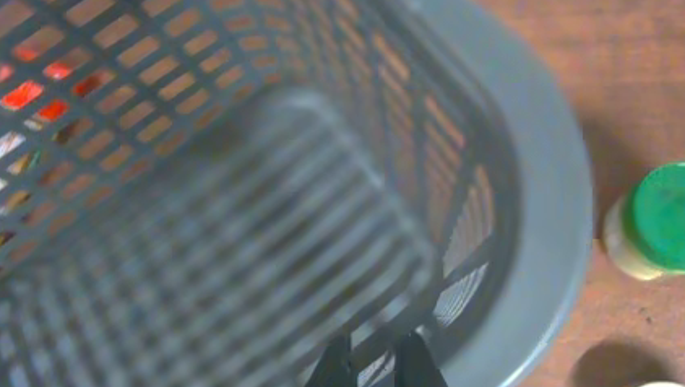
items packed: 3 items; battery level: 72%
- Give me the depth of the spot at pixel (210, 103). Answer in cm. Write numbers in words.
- Forty-four centimetres.
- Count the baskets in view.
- One basket.
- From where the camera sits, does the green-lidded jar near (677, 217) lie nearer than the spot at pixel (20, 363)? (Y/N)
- Y.
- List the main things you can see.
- A basket, a small container, a brown surface and gripper tips.
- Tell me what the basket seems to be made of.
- The basket seems to be made of plastic.
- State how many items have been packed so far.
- So far, 3 items have been packed.
